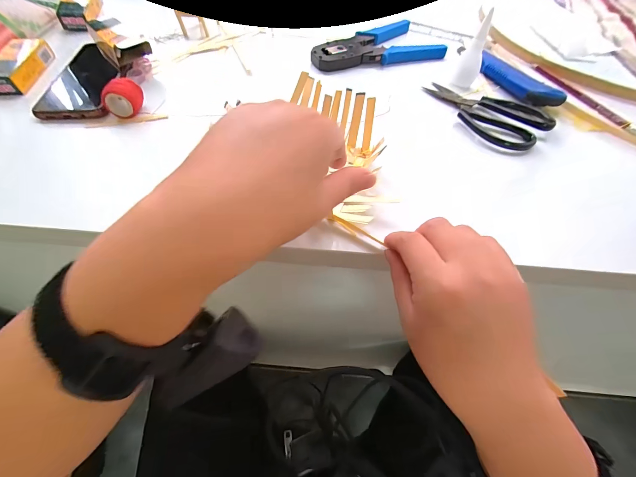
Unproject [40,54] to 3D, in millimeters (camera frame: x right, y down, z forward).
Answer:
(-361, -240, 380)

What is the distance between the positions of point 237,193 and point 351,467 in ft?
1.422

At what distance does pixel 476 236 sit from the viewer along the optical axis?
20.0 cm

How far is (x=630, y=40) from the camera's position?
0.463 metres

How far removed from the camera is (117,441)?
833 millimetres

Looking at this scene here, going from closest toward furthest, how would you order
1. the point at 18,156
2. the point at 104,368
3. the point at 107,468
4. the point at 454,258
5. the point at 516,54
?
the point at 104,368 → the point at 454,258 → the point at 18,156 → the point at 516,54 → the point at 107,468

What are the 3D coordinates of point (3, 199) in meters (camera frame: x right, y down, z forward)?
(-0.418, -0.053, 0.389)

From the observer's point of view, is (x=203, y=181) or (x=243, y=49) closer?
(x=203, y=181)

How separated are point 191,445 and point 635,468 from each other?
1.432 meters

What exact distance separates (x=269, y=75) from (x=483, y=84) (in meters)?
0.288

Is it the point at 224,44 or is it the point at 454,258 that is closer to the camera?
the point at 454,258

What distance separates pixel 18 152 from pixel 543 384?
609 millimetres

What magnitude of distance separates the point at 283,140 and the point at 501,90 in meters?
0.378

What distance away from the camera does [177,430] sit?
0.454 meters

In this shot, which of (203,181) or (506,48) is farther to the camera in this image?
(506,48)

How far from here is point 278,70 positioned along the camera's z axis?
1.325 ft

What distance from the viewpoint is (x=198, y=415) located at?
476 millimetres

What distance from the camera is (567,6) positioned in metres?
0.534

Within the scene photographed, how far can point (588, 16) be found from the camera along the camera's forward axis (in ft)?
1.681

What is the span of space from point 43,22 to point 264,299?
1.730 feet

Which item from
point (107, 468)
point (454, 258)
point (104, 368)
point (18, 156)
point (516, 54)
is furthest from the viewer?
point (107, 468)

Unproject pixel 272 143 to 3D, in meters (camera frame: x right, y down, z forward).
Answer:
(-0.023, -0.048, 0.148)

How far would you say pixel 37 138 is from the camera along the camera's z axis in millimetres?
395
